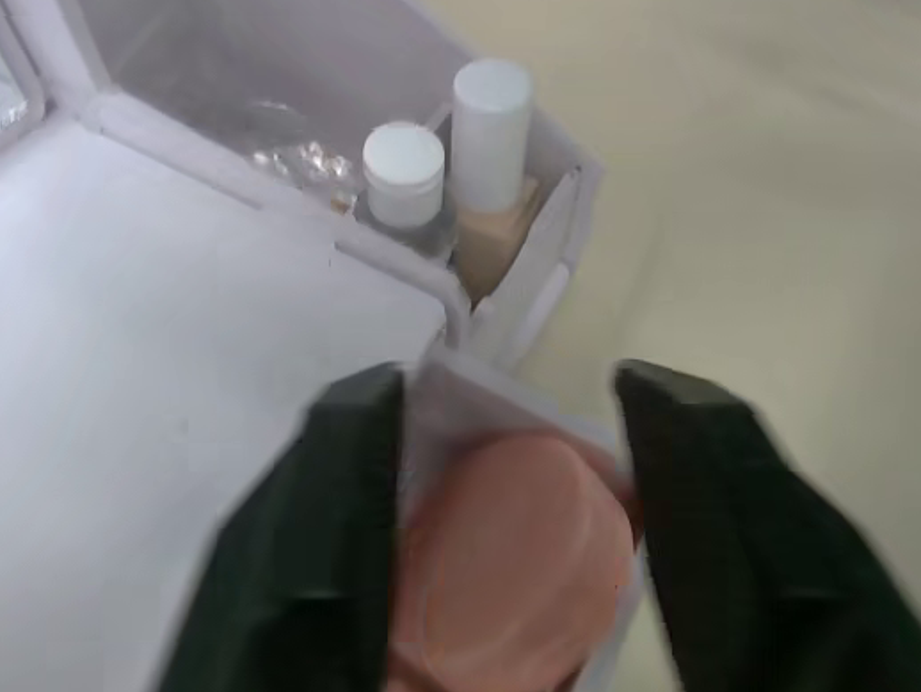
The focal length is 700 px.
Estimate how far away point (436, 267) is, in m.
0.166
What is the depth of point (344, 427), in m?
0.075
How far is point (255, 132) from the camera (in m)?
0.319
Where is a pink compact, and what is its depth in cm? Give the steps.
Position in the image: (518, 550)
Edges: (435, 680), (588, 466)
Size in pixels = √((588 − 435)² + (680 − 466)²) = 263 px
True size ≈ 5.2 cm
Distance from the camera = focal length × true size ÷ size in pixels = 700 × 5.2 ÷ 263 = 13.8 cm
